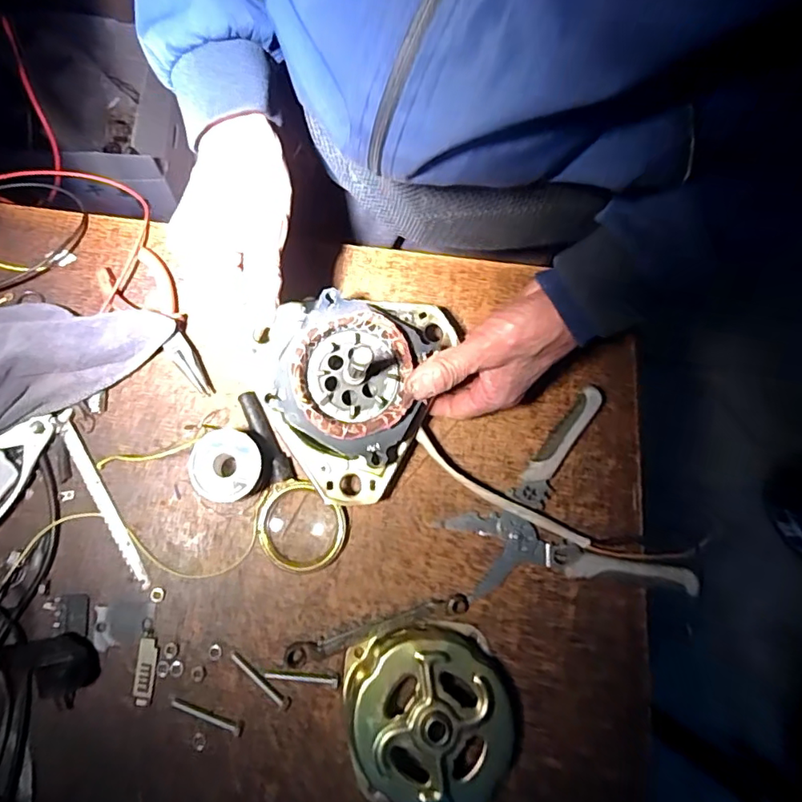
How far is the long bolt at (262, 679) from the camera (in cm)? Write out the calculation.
Edges: (230, 653), (288, 708)
Physical size across the line of sight ~ 5.9 cm
Size in the image = sqrt((288 - 230)**2 + (708 - 653)**2) = 80 px
Focal length ~ 550 px
Distance from the camera = focal length * physical size / size in the image = 550 * 5.9 / 80 = 40.6 cm
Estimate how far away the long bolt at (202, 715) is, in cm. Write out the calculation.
Edges: (170, 702), (242, 731)
Physical size across the line of sight ~ 5.7 cm
Size in the image = sqrt((242 - 170)**2 + (731 - 702)**2) = 78 px
Distance from the camera = focal length * physical size / size in the image = 550 * 5.7 / 78 = 40.2 cm
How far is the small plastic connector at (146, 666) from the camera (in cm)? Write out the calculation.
Edges: (151, 634), (139, 707)
Physical size across the line of sight ~ 5.5 cm
Size in the image = sqrt((151 - 139)**2 + (707 - 634)**2) = 74 px
Distance from the camera = focal length * physical size / size in the image = 550 * 5.5 / 74 = 40.9 cm
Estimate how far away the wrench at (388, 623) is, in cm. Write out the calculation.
Edges: (283, 659), (470, 600)
Physical size across the line of sight ~ 14.9 cm
Size in the image = sqrt((470 - 283)**2 + (659 - 600)**2) = 196 px
Distance from the camera = focal length * physical size / size in the image = 550 * 14.9 / 196 = 41.8 cm
